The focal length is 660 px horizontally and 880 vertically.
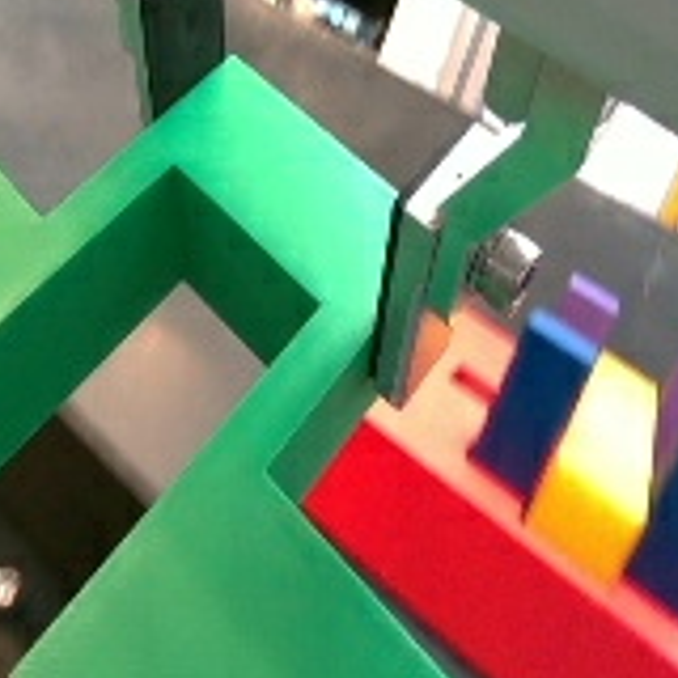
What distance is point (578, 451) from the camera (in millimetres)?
296

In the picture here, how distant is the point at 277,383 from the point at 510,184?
0.153 feet

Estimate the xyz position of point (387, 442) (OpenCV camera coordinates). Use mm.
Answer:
(21, 35, 300)

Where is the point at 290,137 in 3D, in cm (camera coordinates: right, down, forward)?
(-1.1, -3.3, 14.9)

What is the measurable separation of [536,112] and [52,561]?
19.7 cm

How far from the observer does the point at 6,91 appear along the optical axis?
0.41 meters

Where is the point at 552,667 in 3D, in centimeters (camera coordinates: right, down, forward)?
(8.7, 10.2, 28.0)

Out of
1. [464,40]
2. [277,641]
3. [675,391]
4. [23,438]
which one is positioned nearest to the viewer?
[277,641]

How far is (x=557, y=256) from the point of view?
566mm

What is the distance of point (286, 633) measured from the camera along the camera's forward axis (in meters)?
0.10

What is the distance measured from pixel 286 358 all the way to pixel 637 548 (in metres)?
0.23

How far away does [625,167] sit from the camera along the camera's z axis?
0.61 metres

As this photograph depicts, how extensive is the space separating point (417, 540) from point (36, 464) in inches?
6.52

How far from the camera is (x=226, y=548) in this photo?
0.343 ft

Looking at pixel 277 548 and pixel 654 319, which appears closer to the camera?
pixel 277 548

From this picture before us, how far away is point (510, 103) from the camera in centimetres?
10.0

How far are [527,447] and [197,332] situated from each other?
0.21 metres

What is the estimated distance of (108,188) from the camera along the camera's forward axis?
5.33 inches

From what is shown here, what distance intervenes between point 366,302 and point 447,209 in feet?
0.09

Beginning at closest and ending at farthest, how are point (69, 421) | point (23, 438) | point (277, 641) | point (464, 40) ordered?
1. point (277, 641)
2. point (23, 438)
3. point (69, 421)
4. point (464, 40)

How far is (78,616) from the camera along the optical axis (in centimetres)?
9.6

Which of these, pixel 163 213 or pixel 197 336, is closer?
pixel 163 213
